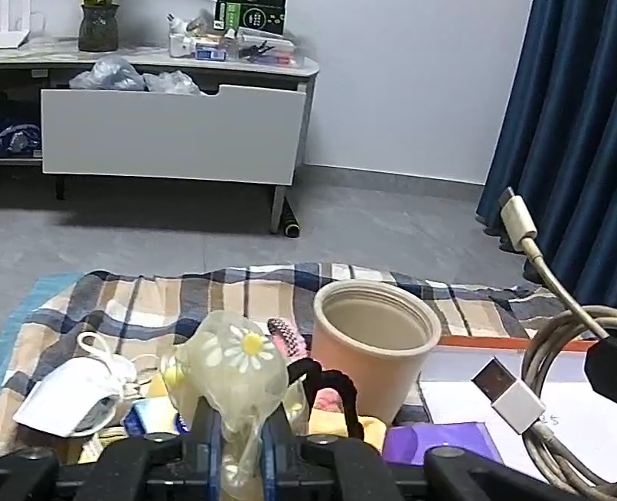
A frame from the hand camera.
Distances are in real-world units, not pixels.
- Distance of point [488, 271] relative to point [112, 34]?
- 3.8 ft
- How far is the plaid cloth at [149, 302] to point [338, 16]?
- 4.3 ft
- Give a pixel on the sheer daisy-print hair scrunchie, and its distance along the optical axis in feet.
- [237, 371], 0.4 ft
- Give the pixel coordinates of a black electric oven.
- not in view
